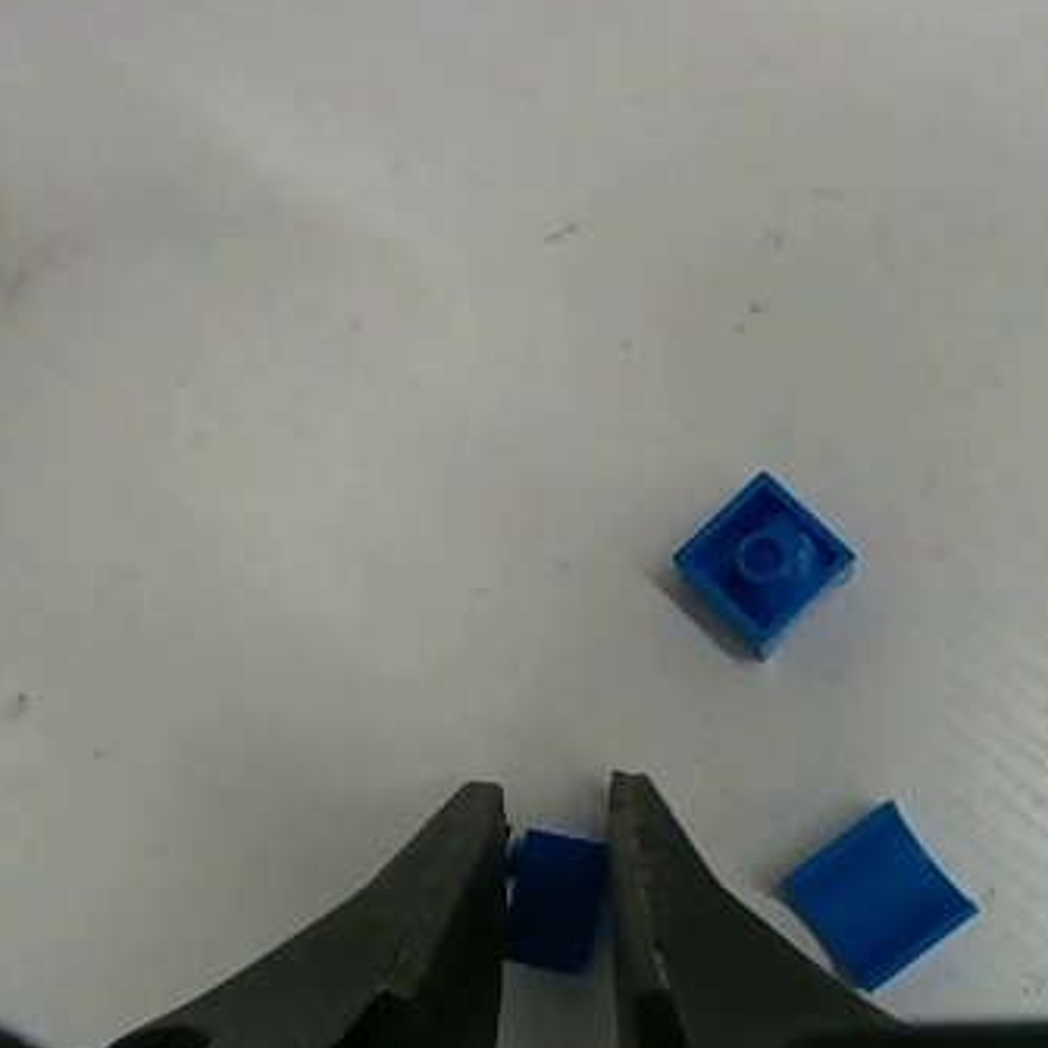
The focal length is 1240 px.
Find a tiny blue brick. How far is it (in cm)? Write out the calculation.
Position in the image: (764, 558)
Endpoints: (714, 611), (812, 514)
Apparent size = √((812 − 714)² + (611 − 514)²) = 138 px
True size ≈ 1.7 cm
Distance from the camera = focal length × true size ÷ apparent size = 1240 × 1.7 ÷ 138 = 15.3 cm
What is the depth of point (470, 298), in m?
0.17
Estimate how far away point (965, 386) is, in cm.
15.9
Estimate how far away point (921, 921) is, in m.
0.14
